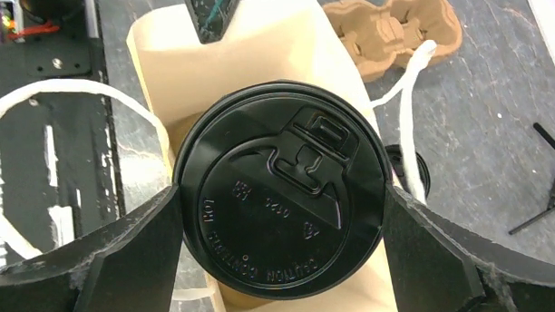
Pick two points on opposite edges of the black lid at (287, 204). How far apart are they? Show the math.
Actual span ≈ 8.2 cm
Endpoints: (265, 84), (305, 297)
Span in pixels = √((305 - 265)² + (297 - 84)²) = 217 px
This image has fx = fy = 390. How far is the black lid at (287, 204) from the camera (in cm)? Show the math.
Depth = focal length · actual span / span in pixels = 390 · 8.2 / 217 = 14.7 cm
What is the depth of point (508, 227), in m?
0.556
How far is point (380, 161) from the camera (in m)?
0.148
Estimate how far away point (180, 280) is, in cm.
43.9
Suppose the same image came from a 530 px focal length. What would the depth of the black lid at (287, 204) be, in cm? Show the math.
Depth = focal length · actual span / span in pixels = 530 · 8.2 / 217 = 20.0 cm
